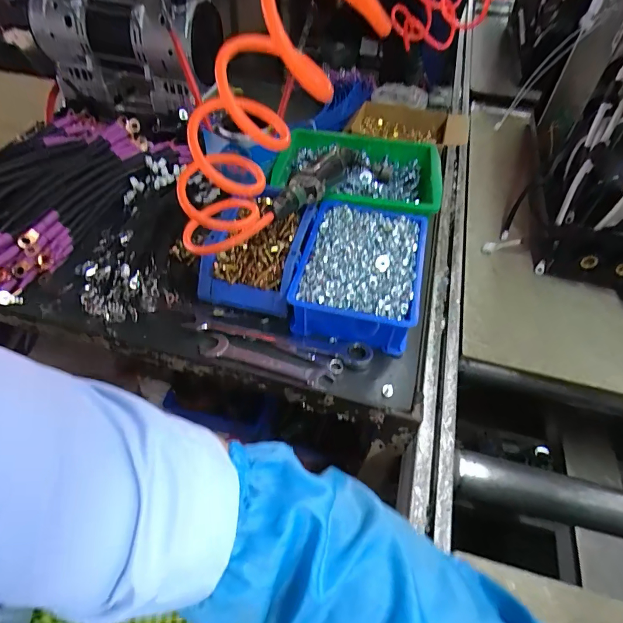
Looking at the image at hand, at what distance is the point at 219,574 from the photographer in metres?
0.187

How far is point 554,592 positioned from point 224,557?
32.4cm

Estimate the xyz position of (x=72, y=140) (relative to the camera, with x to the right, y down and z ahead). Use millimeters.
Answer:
(-365, -261, 616)

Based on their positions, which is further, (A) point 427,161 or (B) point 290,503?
(A) point 427,161

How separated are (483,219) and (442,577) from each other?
578 millimetres

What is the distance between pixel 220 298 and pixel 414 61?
0.681m

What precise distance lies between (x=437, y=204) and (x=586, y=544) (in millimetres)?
528

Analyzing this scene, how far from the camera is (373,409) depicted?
439 mm

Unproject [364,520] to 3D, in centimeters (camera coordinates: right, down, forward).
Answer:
(3.0, 11.8, 22.9)

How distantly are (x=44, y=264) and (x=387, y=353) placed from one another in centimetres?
45.8

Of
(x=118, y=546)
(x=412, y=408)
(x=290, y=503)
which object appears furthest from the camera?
(x=412, y=408)

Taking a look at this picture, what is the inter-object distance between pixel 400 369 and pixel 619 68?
1.622ft

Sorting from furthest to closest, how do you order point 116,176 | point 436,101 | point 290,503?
1. point 436,101
2. point 116,176
3. point 290,503

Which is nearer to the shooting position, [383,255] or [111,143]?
[383,255]

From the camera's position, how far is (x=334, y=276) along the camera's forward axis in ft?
1.524

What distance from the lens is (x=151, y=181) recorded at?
0.647m

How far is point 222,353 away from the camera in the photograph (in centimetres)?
47.3

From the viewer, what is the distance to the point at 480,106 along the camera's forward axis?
3.117 ft

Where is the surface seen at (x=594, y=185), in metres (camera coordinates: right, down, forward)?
(0.404, -0.180, 0.577)

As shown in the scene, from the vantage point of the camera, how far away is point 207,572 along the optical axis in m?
0.183

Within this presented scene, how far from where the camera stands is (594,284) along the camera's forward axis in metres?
0.574

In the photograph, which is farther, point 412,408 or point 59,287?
point 59,287

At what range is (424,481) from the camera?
1.329ft
